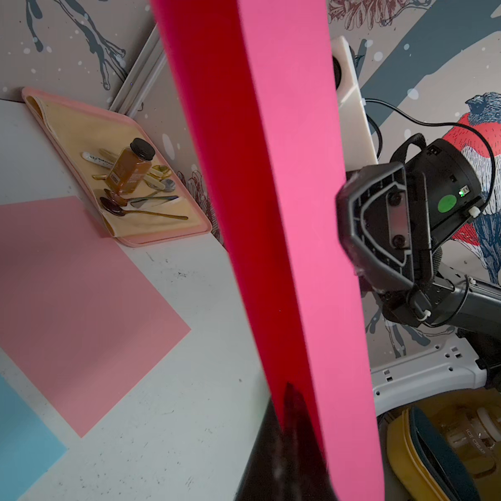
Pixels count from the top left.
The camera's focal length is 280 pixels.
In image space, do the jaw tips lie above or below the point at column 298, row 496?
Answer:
The jaw tips appear above the point at column 298, row 496 in the picture.
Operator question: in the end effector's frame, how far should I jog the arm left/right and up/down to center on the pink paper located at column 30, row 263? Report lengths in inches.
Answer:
The sideways and vertical offset from the gripper's axis to the pink paper located at column 30, row 263 is 13 inches left and 4 inches down.
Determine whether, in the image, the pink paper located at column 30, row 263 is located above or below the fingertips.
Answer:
In the image, the pink paper located at column 30, row 263 is above the fingertips.
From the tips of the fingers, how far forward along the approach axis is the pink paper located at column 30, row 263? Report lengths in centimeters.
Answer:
The pink paper located at column 30, row 263 lies ahead of the gripper tips, along the gripper axis, by 26 centimeters.
